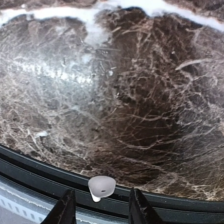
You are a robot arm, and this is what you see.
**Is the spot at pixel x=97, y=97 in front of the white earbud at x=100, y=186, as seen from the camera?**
Yes.

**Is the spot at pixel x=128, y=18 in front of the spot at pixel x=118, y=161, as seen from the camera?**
Yes.

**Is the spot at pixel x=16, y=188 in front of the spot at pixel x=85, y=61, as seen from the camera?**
No.

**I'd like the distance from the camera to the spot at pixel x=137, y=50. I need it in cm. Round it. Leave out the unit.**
7

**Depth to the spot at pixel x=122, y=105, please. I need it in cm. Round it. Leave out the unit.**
8

